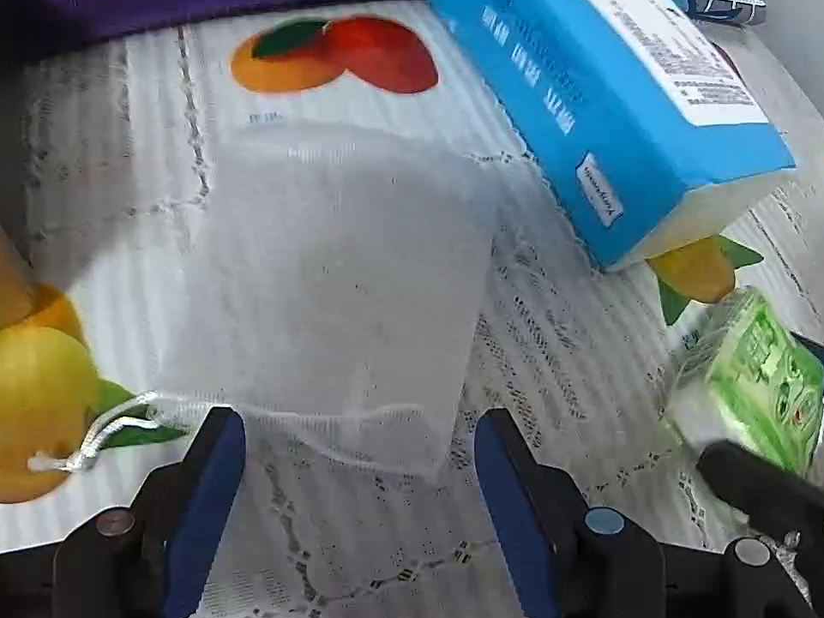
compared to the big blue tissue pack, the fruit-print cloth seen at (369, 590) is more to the left in this shot.
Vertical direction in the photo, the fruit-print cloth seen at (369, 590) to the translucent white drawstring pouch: up.
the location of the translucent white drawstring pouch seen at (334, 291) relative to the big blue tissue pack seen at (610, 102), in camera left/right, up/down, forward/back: 83 mm to the left, 57 mm down and 11 mm forward
